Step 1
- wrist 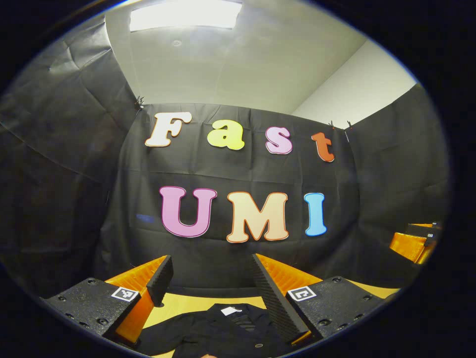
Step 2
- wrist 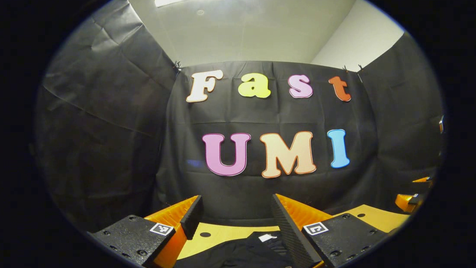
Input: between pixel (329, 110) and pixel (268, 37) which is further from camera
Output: pixel (268, 37)
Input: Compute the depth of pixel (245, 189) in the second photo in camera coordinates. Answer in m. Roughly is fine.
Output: 0.74 m
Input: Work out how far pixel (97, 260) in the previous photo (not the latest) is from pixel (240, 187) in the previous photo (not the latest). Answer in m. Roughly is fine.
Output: 0.95 m
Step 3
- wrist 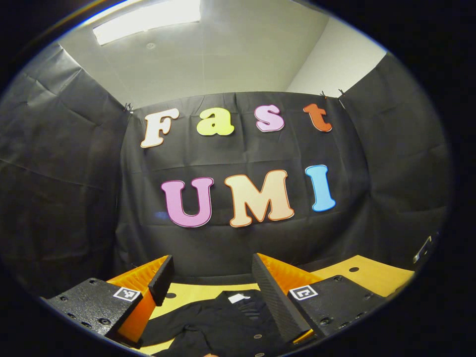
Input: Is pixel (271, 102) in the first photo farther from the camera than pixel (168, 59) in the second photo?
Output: yes
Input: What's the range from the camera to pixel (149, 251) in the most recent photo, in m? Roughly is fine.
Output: 0.72 m
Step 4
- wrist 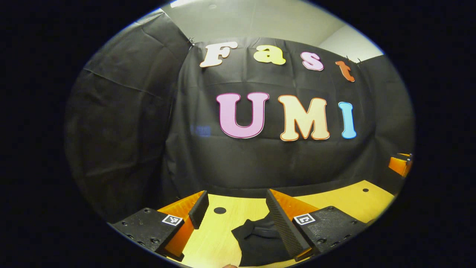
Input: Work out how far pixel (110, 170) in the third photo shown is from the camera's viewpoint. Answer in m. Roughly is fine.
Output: 0.72 m
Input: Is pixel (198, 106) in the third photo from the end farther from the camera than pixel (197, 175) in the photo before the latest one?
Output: yes
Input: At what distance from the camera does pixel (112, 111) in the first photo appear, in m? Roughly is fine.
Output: 0.58 m
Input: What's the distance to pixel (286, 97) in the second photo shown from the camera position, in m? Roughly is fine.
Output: 0.85 m
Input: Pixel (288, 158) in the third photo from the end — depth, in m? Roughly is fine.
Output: 0.74 m
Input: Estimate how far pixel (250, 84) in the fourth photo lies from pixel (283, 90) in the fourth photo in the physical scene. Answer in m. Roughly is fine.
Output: 0.20 m
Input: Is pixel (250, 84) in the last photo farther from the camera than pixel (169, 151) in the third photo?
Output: no
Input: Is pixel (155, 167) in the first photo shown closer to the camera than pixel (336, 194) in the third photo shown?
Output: no
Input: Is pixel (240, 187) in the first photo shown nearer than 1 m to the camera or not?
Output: yes
